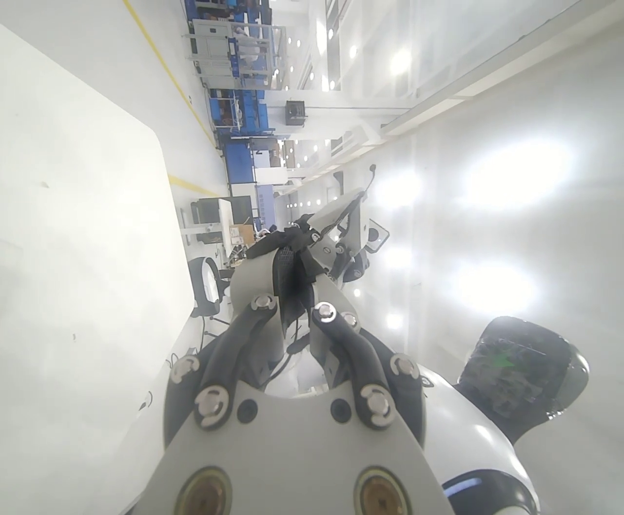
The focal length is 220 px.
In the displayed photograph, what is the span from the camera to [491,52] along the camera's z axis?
294.8 cm

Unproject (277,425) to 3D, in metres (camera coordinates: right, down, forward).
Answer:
(-0.006, 0.045, 0.057)

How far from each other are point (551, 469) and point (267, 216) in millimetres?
7150

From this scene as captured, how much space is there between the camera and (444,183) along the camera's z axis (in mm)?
3983

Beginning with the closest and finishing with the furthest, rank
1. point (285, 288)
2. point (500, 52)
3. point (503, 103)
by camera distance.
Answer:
point (285, 288), point (500, 52), point (503, 103)

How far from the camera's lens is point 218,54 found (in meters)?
3.987

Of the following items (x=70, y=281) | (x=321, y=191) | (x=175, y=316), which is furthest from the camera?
(x=321, y=191)

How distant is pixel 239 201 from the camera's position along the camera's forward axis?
315.2cm

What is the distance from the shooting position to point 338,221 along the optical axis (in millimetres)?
183

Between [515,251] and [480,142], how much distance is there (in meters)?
1.751

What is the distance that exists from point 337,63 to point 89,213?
7.194 meters

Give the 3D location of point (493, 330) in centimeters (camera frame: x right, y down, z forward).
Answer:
(47.7, 18.5, 53.6)

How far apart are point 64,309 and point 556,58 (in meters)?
4.611

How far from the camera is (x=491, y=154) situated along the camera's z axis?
326.7cm

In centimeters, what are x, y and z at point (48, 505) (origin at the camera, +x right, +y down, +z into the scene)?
(-28.0, 27.8, 24.2)

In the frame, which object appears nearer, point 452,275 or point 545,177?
point 545,177

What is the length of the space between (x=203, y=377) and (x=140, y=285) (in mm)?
529

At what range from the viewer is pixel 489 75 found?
2910 mm

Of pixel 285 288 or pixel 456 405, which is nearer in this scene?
pixel 285 288

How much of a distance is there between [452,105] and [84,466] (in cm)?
530.6

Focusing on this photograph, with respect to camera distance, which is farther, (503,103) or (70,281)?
(503,103)

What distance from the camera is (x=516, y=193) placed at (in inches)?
119.40

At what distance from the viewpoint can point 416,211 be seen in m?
4.598
